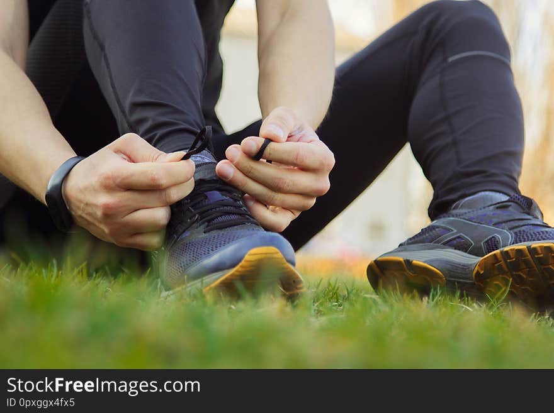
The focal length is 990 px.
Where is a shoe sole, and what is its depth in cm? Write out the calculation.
Position in the image: (252, 276)
Endpoints: (162, 293), (296, 270)
Apparent size = sqrt((296 - 162)^2 + (293 - 270)^2) = 136 px
Real size: about 11.2 cm
Distance = focal length * real size / apparent size = 990 * 11.2 / 136 = 81.5 cm
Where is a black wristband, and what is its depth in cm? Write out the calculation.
Position in the image: (58, 197)
Endpoints: (58, 228), (63, 162)
Apparent size = sqrt((63 - 58)^2 + (228 - 162)^2) = 66 px
Real size: about 5.8 cm
Distance = focal length * real size / apparent size = 990 * 5.8 / 66 = 87.0 cm
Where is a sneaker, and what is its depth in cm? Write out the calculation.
Position in the image: (222, 239)
Endpoints: (187, 153), (288, 295)
Apparent size = sqrt((288 - 187)^2 + (295 - 153)^2) = 174 px
Real size: about 14.8 cm
Distance = focal length * real size / apparent size = 990 * 14.8 / 174 = 84.2 cm
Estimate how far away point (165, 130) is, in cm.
89.5
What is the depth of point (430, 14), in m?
1.188
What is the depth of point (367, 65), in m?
1.211
